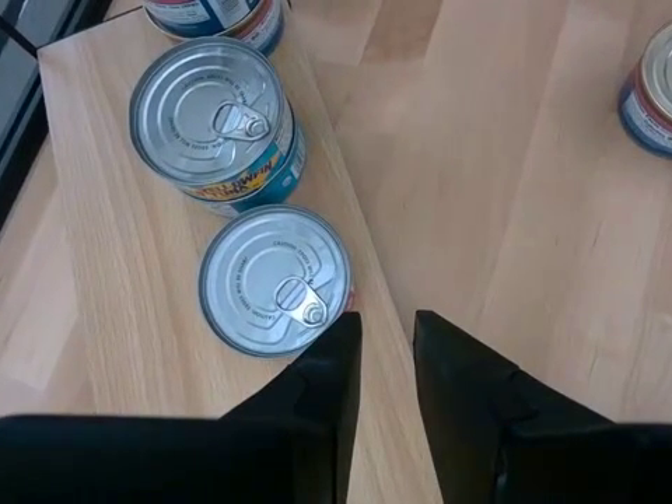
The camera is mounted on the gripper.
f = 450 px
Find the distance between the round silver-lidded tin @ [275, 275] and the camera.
Approx. 25.2 centimetres

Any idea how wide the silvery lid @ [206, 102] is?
Approx. 8.4 centimetres

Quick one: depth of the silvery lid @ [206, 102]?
Approx. 24.3 centimetres

